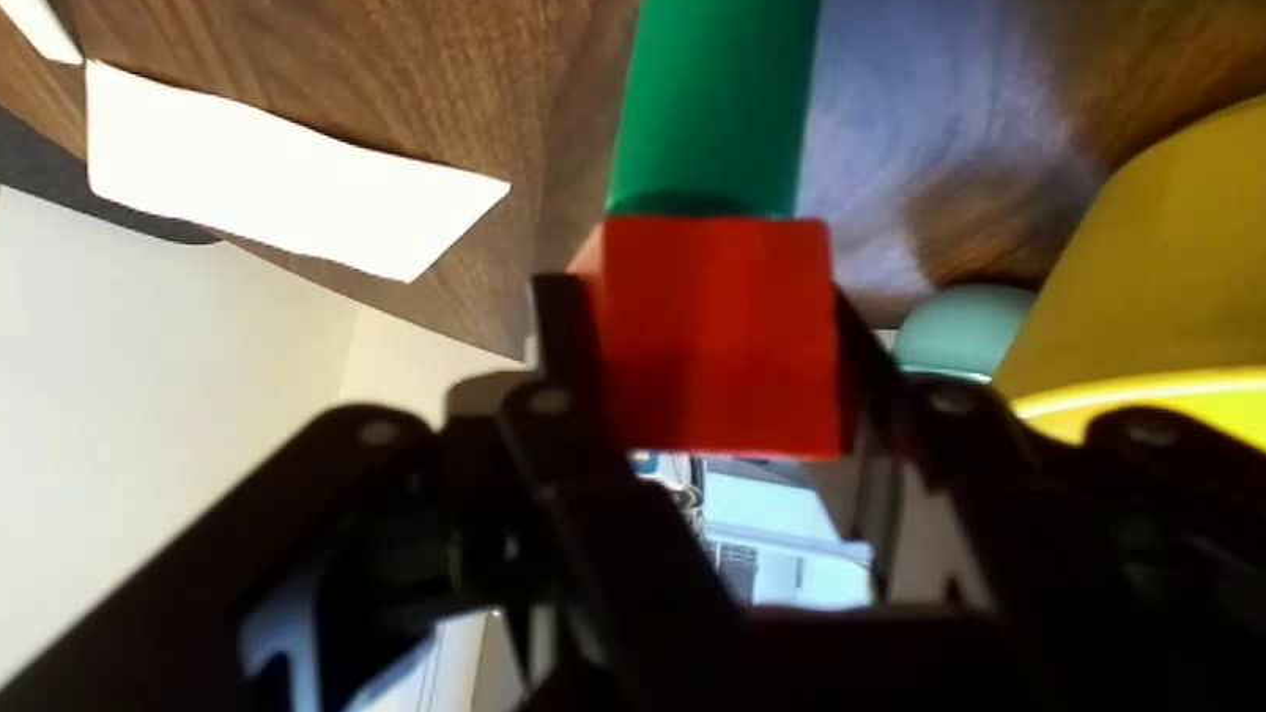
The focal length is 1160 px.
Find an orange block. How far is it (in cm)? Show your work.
Position in the image: (710, 287)
Endpoints: (600, 338), (836, 338)
Size in pixels = 836 - 600 = 236 px
True size ≈ 2.9 cm
Distance = focal length · true size / size in pixels = 1160 · 2.9 / 236 = 14.3 cm
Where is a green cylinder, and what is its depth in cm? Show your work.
Position in the image: (710, 133)
Endpoints: (639, 26), (813, 49)
Size in pixels = √((813 - 639)² + (49 - 26)²) = 176 px
True size ≈ 2.7 cm
Distance = focal length · true size / size in pixels = 1160 · 2.7 / 176 = 17.8 cm
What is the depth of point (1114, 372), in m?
0.196
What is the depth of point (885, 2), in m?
0.219
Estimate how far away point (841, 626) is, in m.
0.095
